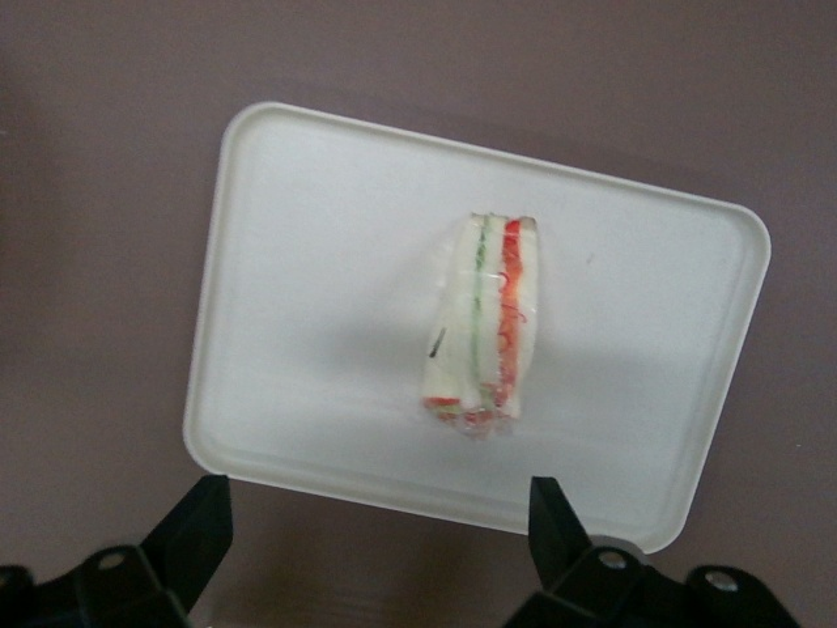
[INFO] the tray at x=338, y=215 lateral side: left
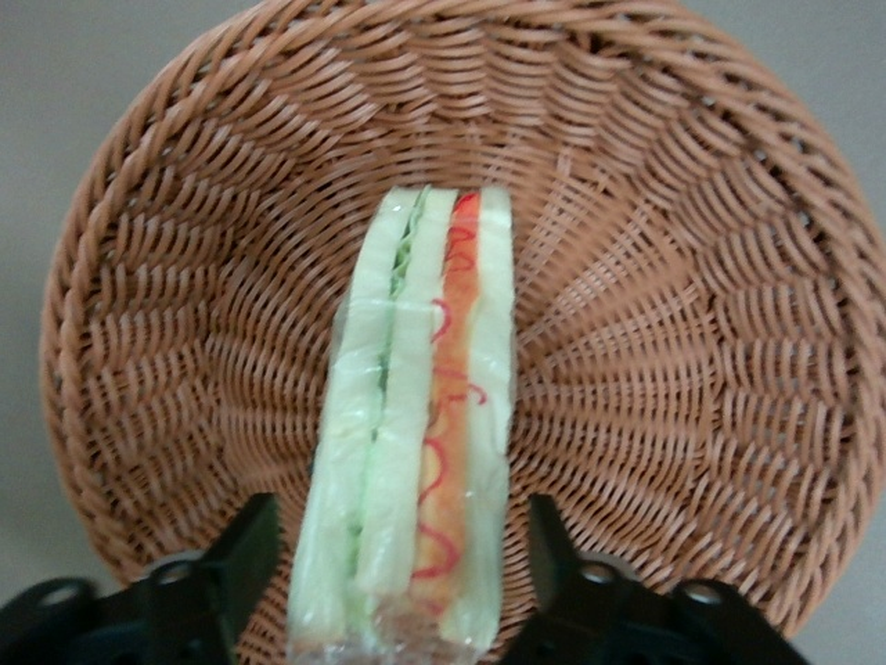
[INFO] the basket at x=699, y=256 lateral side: right
